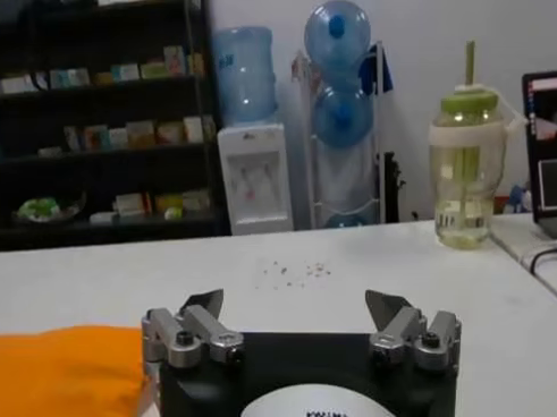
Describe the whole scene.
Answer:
A robot gripper with two open metal fingers points out over a white table, with orange fabric at the left and a drink container and part of a screen at the right. Behind the table are dark shelves holding small boxes, a white water dispenser and a rack of large blue water jugs.
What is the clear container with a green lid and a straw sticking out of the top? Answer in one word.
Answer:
Bottle
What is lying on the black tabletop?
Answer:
The tabletop is white, not black.
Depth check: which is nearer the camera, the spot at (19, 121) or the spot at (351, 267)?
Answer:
The spot at (351, 267).
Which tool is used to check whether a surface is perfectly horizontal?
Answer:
A spirit level
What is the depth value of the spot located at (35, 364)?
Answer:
42 cm.
